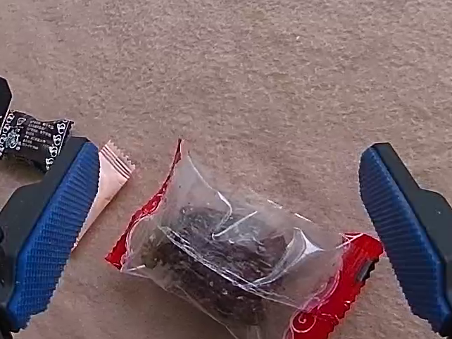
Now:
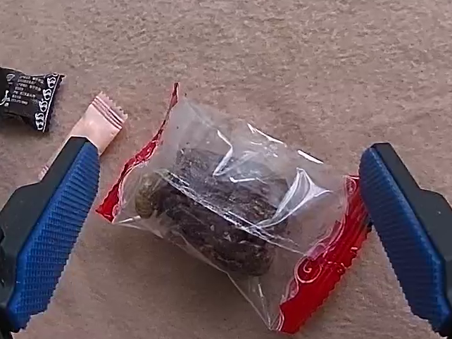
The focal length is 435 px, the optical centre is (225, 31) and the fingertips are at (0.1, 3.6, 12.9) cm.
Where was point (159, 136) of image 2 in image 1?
[164, 191]
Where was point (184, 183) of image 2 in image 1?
[185, 242]
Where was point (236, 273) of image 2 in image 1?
[235, 324]
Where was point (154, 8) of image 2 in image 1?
[161, 58]
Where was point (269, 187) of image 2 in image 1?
[266, 247]
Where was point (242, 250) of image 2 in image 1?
[239, 305]
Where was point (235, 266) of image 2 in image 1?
[233, 318]
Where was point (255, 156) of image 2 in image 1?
[253, 216]
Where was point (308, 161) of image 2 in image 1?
[304, 222]
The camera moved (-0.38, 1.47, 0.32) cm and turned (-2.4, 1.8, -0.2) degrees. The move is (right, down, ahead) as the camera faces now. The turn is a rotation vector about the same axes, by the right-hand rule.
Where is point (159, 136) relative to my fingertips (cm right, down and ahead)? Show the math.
Match in image 1: (164, 191)
Lens distortion: too large to triangulate
Depth ~ 14.2 cm
Right of the camera = (x - centre x) * depth / focal length = (159 - 225) * 14.2 / 435 = -2.2 cm
Down from the camera = (y - centre y) * depth / focal length = (136 - 31) * 14.2 / 435 = 3.4 cm
From the fingertips = (right, down, depth) - fingertips = (-2.2, 3.4, 14.2) - (0.1, 3.6, 12.9) = (-2.3, -0.2, 1.3) cm
Between the fingers? maybe
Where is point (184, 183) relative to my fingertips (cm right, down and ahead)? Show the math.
Match in image 1: (185, 242)
Lens distortion: too large to triangulate
Depth ~ 12.4 cm
Right of the camera ~ -1.2 cm
Down from the camera ~ 4.5 cm
From the fingertips = (right, down, depth) - fingertips = (-1.2, 4.5, 12.4) - (0.1, 3.6, 12.9) = (-1.3, 0.9, -0.5) cm
Between the fingers? yes
